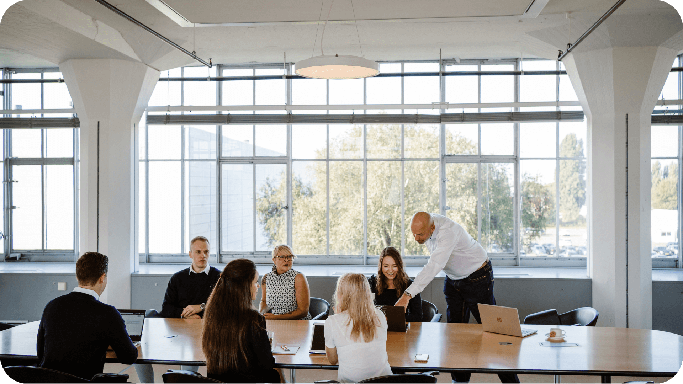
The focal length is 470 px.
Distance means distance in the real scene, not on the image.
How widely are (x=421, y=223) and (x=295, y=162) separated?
369 centimetres

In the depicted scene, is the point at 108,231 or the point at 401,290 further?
the point at 108,231

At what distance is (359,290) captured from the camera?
10.6 ft

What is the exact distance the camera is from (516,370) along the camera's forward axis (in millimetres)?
3158

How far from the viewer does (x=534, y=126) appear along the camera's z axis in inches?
316

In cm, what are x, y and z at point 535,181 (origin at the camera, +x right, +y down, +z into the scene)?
(331, -18, 802)

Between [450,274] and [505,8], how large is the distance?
9.77 ft

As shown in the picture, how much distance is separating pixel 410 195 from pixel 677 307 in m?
4.16

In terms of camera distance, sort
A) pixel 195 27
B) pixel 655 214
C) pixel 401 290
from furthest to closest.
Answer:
pixel 655 214, pixel 195 27, pixel 401 290

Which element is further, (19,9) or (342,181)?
(342,181)

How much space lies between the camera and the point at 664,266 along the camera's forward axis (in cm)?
779

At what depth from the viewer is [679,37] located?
597 cm

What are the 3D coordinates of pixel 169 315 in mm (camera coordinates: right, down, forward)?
(-1815, 1304, 4949)

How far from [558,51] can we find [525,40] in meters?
0.51

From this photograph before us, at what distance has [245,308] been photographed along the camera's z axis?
314cm

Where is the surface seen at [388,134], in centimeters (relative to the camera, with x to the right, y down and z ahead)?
(82, -101, 827)

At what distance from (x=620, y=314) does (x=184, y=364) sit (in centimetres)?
571

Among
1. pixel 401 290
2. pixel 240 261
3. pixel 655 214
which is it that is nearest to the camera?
pixel 240 261

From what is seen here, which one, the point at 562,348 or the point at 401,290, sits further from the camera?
the point at 401,290

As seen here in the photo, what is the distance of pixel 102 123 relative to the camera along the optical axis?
22.6 feet

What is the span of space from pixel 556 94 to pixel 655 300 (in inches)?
140

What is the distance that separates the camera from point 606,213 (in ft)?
21.0

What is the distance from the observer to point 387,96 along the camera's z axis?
8.38m
